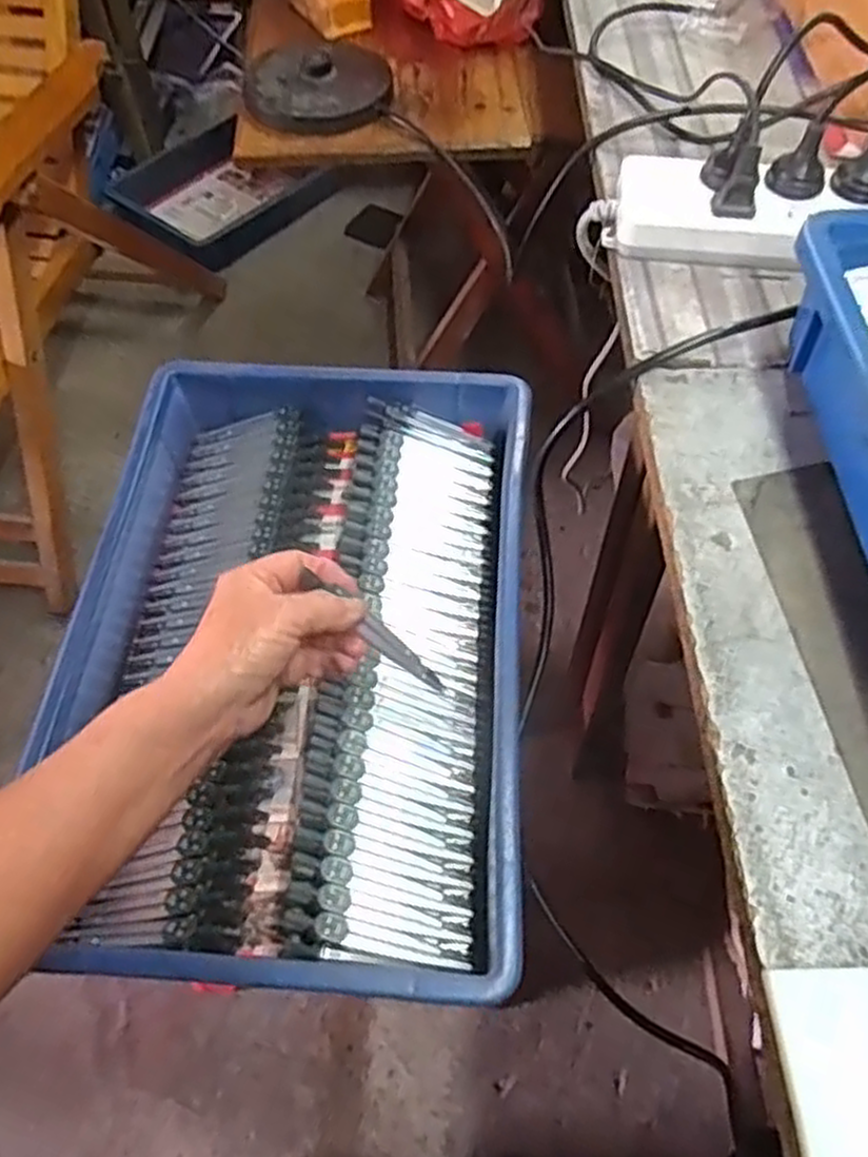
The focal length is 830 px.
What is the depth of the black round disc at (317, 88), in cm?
82.3
